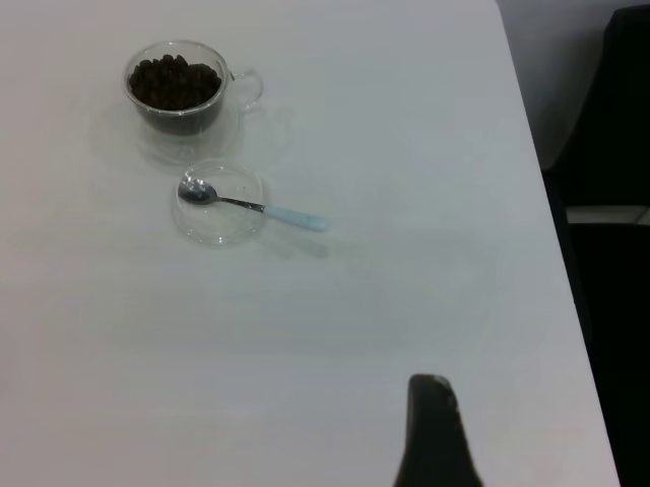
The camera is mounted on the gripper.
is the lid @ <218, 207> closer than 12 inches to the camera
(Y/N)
N.
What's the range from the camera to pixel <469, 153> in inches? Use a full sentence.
From where the picture was taken, pixel <469, 153> is about 23.5 inches away.
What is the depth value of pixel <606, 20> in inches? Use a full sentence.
Judging by eye, pixel <606, 20> is 33.9 inches from the camera.
